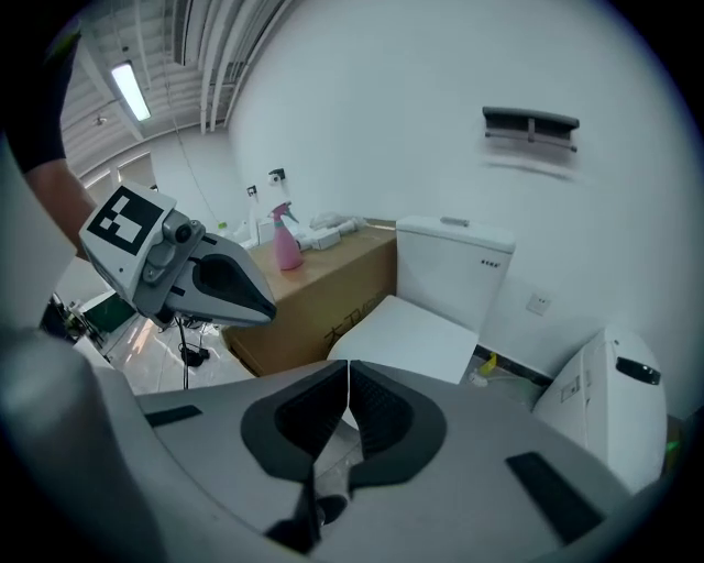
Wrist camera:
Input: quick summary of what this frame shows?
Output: A wide-angle view over a gripper's closed black fingers, with a white toilet against a white wall, a cardboard box with a spray bottle on it, a white bin-like container on the right and a second gripper with a marker on the left.
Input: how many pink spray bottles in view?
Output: one
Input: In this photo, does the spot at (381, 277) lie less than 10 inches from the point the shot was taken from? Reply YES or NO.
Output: NO
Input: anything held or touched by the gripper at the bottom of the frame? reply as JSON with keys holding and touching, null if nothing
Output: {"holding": null, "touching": null}
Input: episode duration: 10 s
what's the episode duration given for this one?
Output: 10 s
